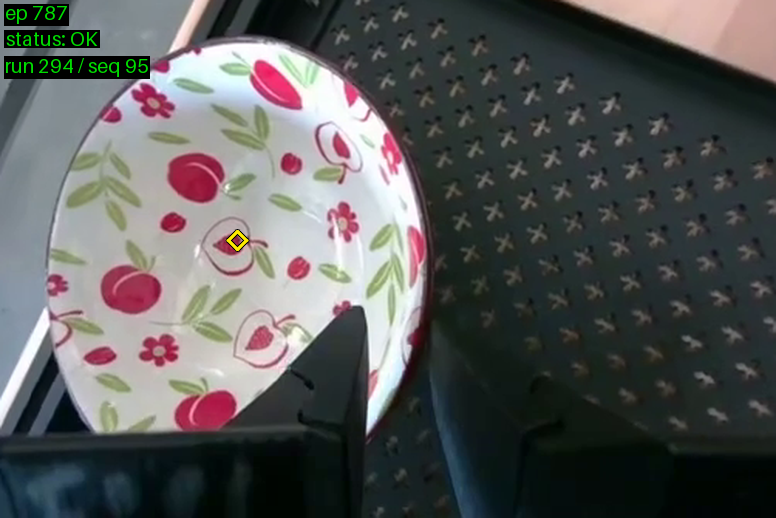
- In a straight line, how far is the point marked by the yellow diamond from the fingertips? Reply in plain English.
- The point marked by the yellow diamond is located 8.7 cm from the end effector's fingertips.
